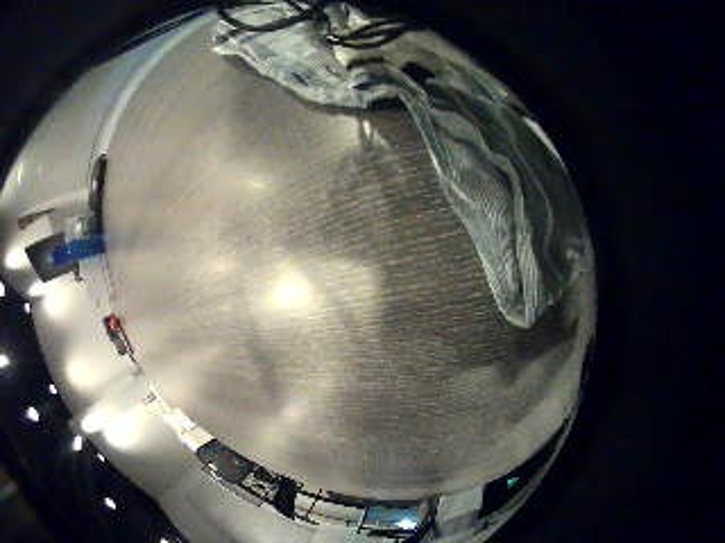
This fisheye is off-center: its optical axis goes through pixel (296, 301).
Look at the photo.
- depth to the spot at (259, 340): 4 inches
- the spot at (327, 304) depth estimate: 3 inches
- farther from lens, the spot at (363, 304) or the spot at (157, 197): The spot at (157, 197)
- closer one (the spot at (243, 193), the spot at (218, 338)): The spot at (243, 193)
- range the spot at (243, 193) to the spot at (259, 340): 3 inches
